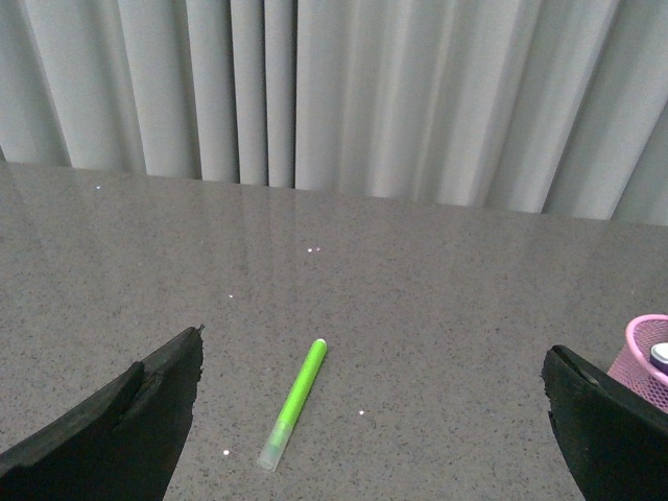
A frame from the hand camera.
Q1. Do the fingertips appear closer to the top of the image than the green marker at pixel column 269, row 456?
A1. yes

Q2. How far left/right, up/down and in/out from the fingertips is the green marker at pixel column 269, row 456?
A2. left 57 millimeters, down 219 millimeters and forward 119 millimeters

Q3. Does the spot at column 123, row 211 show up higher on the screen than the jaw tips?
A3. yes

